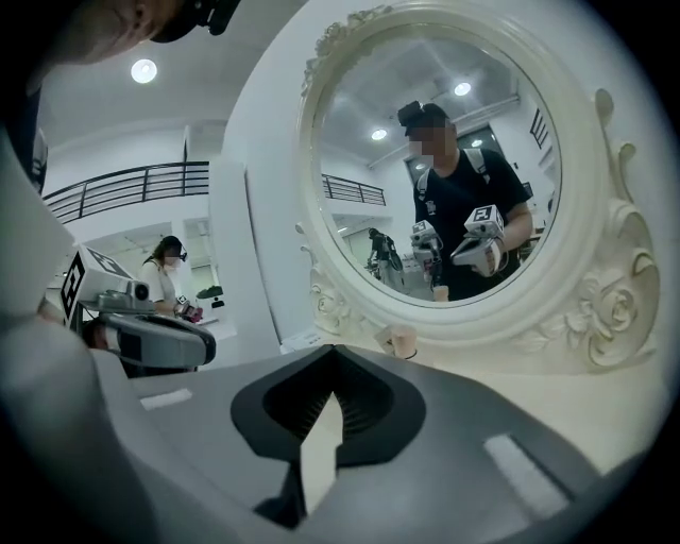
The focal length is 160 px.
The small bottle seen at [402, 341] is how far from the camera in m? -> 0.174
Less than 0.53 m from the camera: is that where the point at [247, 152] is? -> no
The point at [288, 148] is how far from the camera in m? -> 0.452
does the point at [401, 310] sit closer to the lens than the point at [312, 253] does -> yes
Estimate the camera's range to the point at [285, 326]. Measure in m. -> 0.878
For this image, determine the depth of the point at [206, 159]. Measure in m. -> 2.286
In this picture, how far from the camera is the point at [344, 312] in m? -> 0.363
